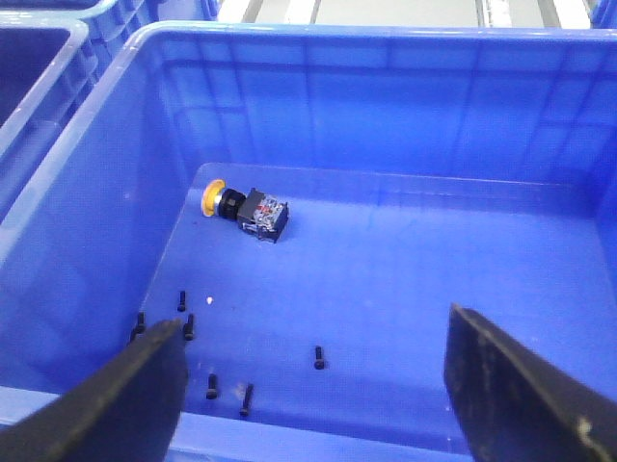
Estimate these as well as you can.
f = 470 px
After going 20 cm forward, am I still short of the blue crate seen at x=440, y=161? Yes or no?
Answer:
yes
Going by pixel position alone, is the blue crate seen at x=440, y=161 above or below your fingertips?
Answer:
above
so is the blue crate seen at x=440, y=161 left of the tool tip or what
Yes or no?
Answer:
no
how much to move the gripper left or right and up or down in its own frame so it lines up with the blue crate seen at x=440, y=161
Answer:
12.7 cm to the right, then 4.0 cm down
